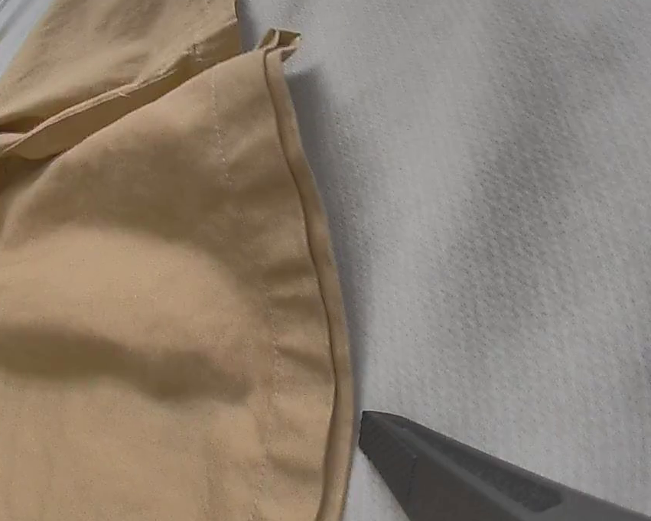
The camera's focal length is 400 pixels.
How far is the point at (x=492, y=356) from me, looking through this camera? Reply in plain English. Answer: The distance between the lens and the point at (x=492, y=356) is 95 millimetres.
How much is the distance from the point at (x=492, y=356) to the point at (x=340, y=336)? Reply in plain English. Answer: From the point at (x=492, y=356) to the point at (x=340, y=336) it is 37 millimetres.
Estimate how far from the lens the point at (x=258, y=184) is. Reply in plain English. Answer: Relative to the camera, the point at (x=258, y=184) sits at a depth of 108 millimetres.
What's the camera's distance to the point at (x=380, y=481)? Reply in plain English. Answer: The point at (x=380, y=481) is at a depth of 95 millimetres.
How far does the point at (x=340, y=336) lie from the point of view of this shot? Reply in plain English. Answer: From the lens, the point at (x=340, y=336) is about 106 millimetres away.
